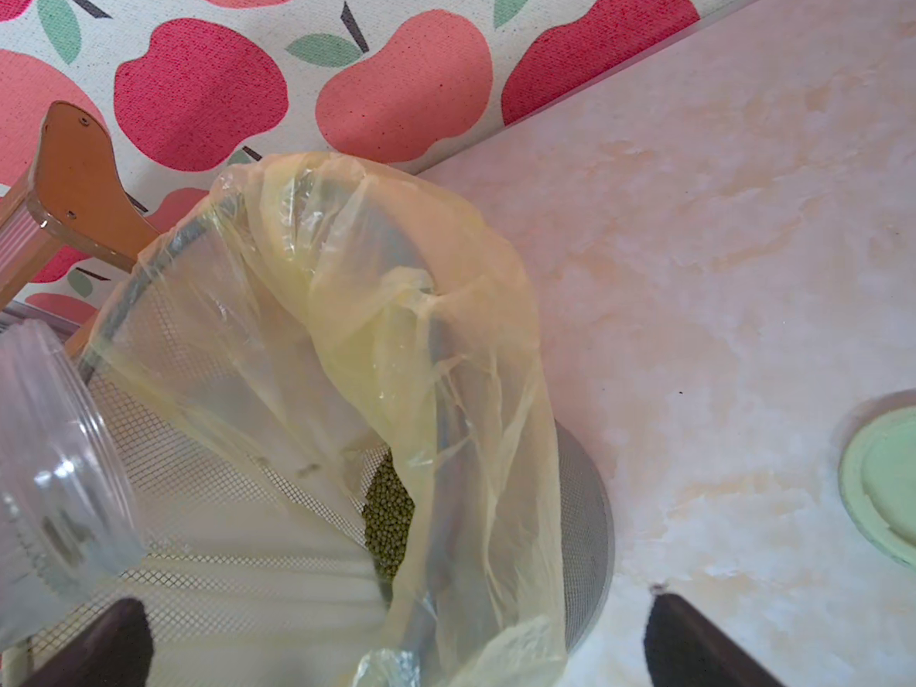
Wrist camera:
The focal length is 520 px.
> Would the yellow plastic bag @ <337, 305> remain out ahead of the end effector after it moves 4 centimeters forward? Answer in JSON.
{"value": true}
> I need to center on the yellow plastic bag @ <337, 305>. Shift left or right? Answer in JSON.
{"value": "left"}
